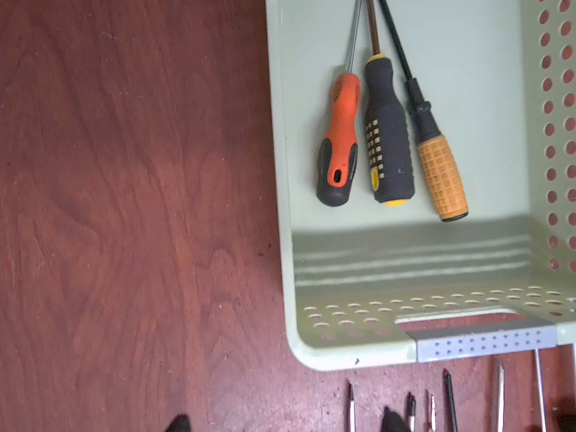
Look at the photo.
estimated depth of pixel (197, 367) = 258 millimetres
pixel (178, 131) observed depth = 255 millimetres
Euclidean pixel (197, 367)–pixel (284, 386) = 62 millimetres
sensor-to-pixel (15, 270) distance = 244 millimetres
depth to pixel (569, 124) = 253 millimetres
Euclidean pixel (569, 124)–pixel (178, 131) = 268 millimetres
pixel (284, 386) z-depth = 265 millimetres
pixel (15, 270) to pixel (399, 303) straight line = 252 millimetres
